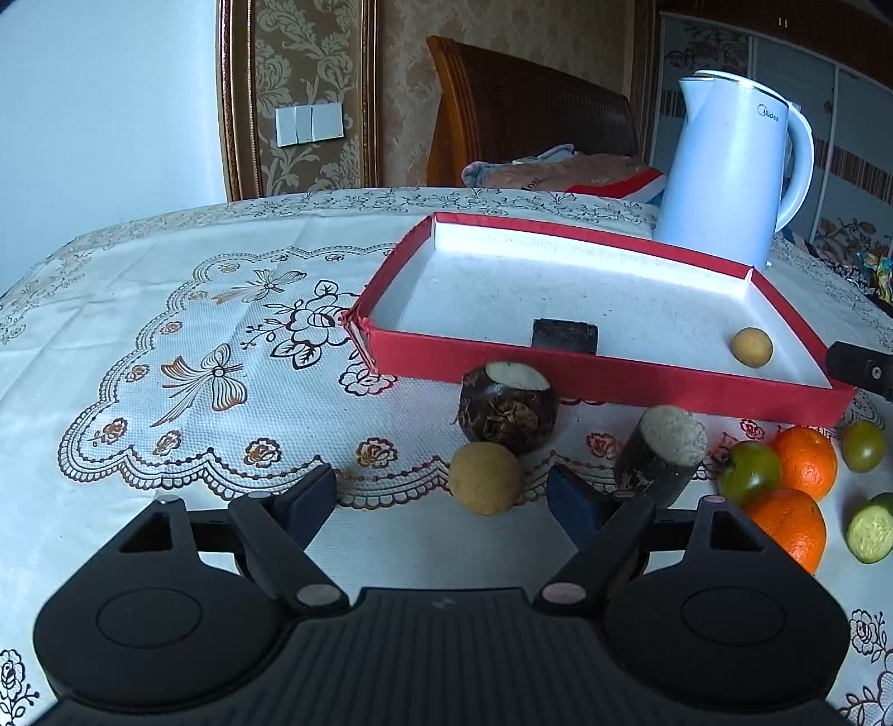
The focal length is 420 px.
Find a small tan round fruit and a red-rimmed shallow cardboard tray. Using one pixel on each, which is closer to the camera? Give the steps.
Small tan round fruit: pixel (485, 479), depth ≈ 14.6 cm
Red-rimmed shallow cardboard tray: pixel (454, 301), depth ≈ 28.7 cm
Depths: 14.6 < 28.7
Closer: small tan round fruit
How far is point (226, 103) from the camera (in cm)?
61.5
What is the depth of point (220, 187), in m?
0.72
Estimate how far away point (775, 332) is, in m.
0.27
